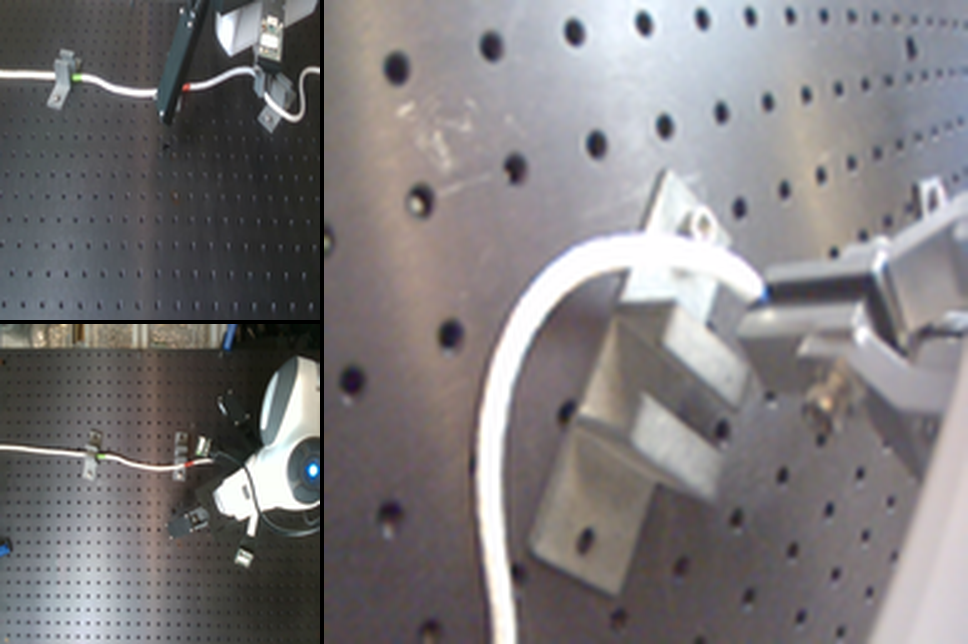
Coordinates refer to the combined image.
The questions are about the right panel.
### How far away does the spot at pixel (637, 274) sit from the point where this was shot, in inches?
Around 5.7 in.

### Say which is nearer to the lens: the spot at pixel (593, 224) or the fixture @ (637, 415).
That's the fixture @ (637, 415).

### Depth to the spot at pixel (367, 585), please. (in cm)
I'd say 10.4 cm.

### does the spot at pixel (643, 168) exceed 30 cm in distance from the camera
no

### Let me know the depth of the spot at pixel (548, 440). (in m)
The camera is 0.132 m from the spot at pixel (548, 440).

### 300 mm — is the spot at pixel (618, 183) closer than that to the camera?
yes

